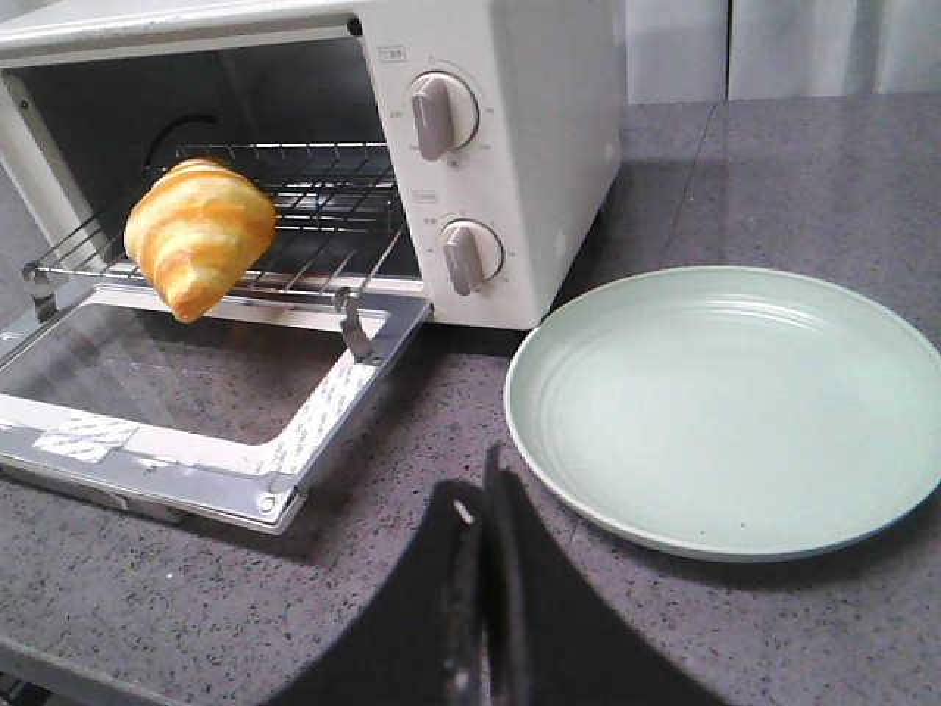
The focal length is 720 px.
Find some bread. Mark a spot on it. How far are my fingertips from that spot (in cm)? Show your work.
Where the fingertips would meet: pixel (484, 534), depth ≈ 11.7 cm
Bread: pixel (200, 227), depth ≈ 38.0 cm
Ahead = object depth - fingertip depth = 38.0 - 11.7 = 26.3 cm
Right of the fingertips ≈ -14.2 cm
Down from the fingertips ≈ -8.9 cm
Distance = √(ahead² + right² + down²) = √(26.3² + (-14.2)² + (-8.9)²) = 31.2 cm
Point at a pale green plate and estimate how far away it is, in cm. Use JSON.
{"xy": [721, 412], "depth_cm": 35.1}
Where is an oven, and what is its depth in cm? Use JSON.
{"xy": [430, 140], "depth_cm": 32.4}
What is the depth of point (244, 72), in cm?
60.4
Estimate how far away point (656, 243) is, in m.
0.495
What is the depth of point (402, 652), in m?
0.069
